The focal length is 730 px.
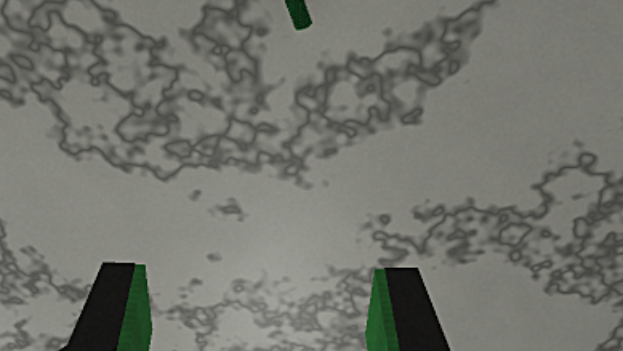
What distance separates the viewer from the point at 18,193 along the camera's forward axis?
0.186 meters

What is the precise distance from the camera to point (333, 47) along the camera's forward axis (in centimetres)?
16.4

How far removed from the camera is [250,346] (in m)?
0.222

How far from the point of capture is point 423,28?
0.162m

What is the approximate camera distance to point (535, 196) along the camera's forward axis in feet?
0.624

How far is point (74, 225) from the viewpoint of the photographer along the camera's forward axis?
0.631ft

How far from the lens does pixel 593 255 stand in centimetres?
20.2

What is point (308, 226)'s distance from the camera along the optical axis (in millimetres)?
194

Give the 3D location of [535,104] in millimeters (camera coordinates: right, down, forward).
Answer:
(52, -16, 174)

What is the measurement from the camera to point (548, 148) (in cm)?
18.2
